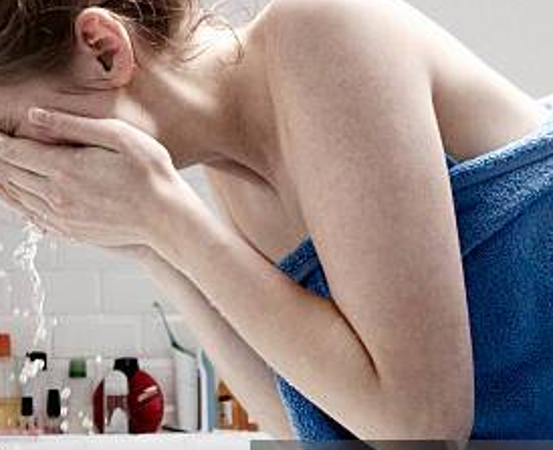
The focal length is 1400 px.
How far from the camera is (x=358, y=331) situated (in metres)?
1.00

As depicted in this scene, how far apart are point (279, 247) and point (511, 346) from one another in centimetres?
40

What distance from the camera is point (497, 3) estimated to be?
2.97 meters

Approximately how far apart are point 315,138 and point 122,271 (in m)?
1.93

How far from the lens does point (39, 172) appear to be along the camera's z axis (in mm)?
1146

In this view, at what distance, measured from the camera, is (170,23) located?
47.5 inches

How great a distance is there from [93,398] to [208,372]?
238 mm

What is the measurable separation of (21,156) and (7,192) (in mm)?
69

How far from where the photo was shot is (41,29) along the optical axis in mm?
1146

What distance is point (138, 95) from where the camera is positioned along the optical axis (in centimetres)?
120

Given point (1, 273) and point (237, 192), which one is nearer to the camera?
point (237, 192)

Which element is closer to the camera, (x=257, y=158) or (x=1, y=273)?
(x=257, y=158)

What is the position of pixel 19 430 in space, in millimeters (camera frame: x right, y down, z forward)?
(-501, 401, 2697)

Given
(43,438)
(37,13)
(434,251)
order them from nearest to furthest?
(434,251), (37,13), (43,438)

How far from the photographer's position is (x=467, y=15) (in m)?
2.96

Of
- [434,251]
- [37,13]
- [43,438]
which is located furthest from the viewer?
[43,438]

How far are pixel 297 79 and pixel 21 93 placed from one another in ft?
0.86

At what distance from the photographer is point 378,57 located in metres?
1.01

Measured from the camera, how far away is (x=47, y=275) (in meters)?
2.90

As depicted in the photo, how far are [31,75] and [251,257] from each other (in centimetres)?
25

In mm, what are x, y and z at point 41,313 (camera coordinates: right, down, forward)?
(-482, 181, 2858)

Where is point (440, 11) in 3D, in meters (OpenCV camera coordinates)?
(0.33, -0.43, 2.95)

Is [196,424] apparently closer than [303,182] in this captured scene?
No
